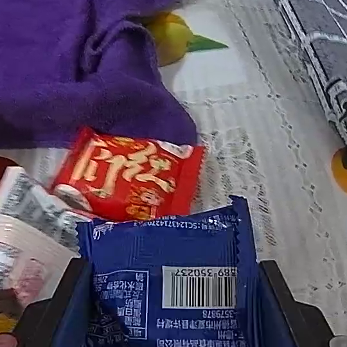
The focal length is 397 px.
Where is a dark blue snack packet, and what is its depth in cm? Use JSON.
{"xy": [175, 291], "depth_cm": 10.2}
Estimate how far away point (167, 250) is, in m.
0.108
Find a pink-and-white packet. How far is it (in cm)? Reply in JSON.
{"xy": [17, 246], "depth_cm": 14.2}
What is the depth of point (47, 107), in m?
0.187
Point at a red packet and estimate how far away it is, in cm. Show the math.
Location: (130, 174)
Edges: (59, 169), (197, 188)
Size in the image = √((197 - 59)² + (188 - 169)²) = 139 px
Real size ≈ 6.4 cm
Distance = focal length × real size / size in the image = 397 × 6.4 / 139 = 18.3 cm
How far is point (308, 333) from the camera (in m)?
0.077
